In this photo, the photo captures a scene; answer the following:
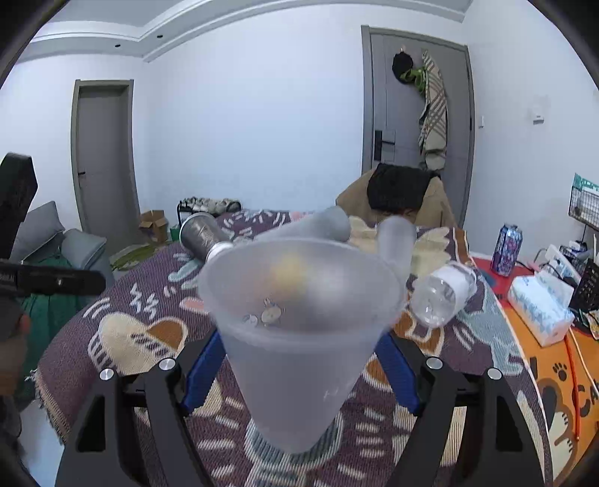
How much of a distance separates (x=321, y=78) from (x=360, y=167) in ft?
2.575

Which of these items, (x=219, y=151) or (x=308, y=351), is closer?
(x=308, y=351)

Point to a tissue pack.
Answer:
(539, 307)

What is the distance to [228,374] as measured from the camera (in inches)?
8.09

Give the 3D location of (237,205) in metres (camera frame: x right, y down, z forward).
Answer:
(-0.539, -0.449, 1.935)

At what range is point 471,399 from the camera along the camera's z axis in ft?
0.173

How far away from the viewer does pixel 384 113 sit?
1359mm

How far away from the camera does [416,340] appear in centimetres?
24.3

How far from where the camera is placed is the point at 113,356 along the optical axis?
0.194 meters

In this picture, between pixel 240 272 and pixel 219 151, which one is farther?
pixel 219 151

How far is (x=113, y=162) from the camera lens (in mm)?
1753

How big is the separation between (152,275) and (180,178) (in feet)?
6.919

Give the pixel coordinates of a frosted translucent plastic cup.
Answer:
(299, 337)

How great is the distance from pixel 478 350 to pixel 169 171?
8.667 feet

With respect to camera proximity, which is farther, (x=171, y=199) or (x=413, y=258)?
(x=171, y=199)

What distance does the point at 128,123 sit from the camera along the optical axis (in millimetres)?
1736

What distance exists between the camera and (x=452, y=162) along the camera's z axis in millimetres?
1350

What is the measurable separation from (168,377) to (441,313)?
0.947 feet

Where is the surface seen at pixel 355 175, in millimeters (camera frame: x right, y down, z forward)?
(428, -621, 1642)
